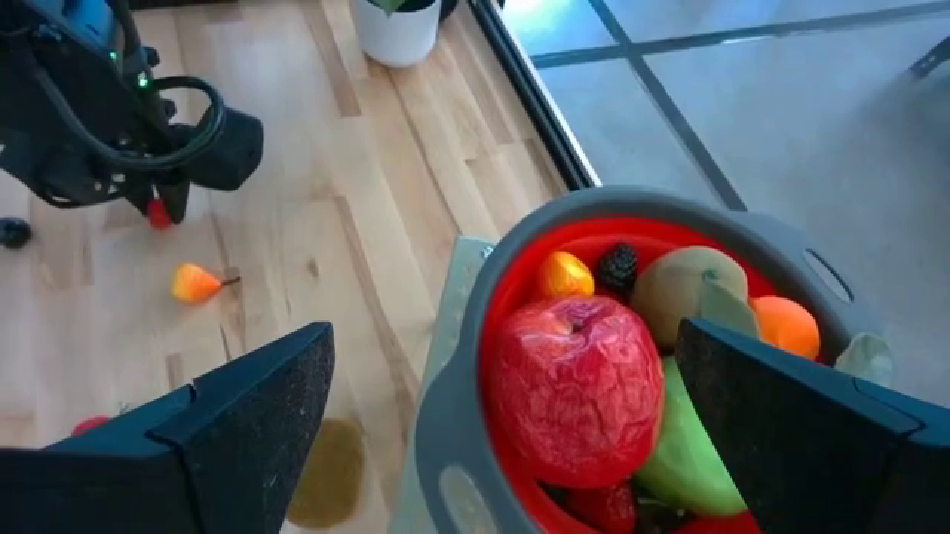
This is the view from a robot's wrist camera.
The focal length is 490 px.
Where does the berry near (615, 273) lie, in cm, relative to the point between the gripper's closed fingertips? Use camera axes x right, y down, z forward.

[6.6, -1.3, 15.0]

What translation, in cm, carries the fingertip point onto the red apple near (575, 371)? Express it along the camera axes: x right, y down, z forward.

[2.7, 2.1, 6.9]

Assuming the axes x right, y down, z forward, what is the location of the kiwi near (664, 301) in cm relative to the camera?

[9.3, 1.9, 23.6]

